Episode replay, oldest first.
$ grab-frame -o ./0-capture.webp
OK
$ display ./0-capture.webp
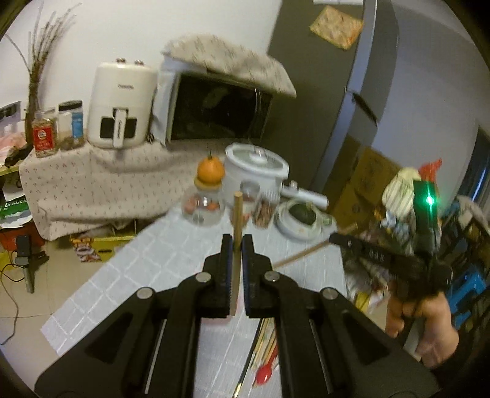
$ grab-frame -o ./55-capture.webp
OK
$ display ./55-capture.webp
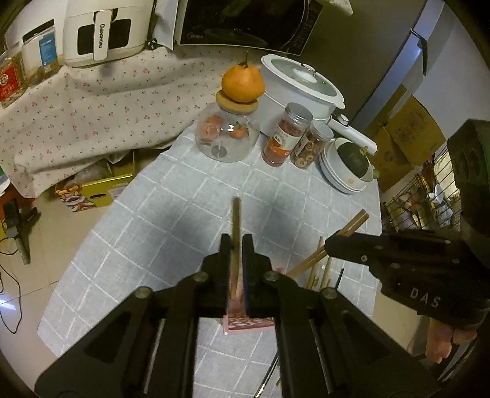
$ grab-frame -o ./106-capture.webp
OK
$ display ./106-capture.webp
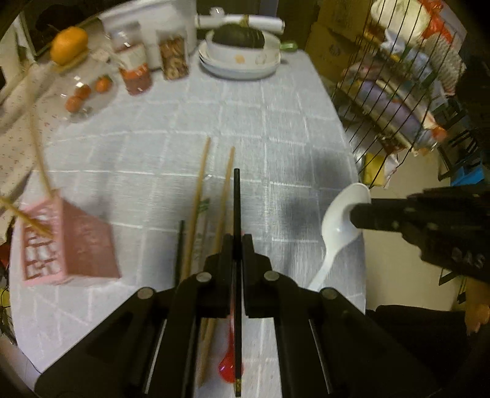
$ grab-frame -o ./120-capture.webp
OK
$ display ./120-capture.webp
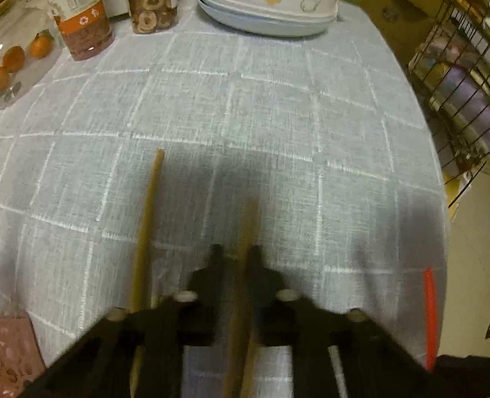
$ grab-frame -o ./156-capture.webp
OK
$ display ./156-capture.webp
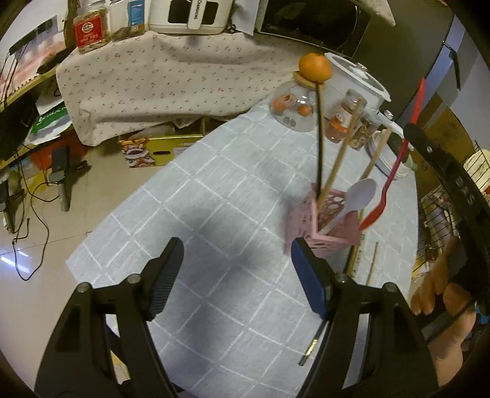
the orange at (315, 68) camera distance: 31.3 cm
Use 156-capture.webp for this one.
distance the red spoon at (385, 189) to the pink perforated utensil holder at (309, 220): 10.0 cm
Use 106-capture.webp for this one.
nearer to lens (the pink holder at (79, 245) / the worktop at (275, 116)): the pink holder
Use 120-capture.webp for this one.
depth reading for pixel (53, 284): 10.4 cm
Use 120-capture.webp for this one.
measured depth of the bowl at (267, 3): 15.3 cm
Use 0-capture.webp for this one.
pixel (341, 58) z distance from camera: 60.9 cm
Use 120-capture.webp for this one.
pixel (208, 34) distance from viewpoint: 19.4 cm
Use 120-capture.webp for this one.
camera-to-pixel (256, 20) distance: 17.2 cm
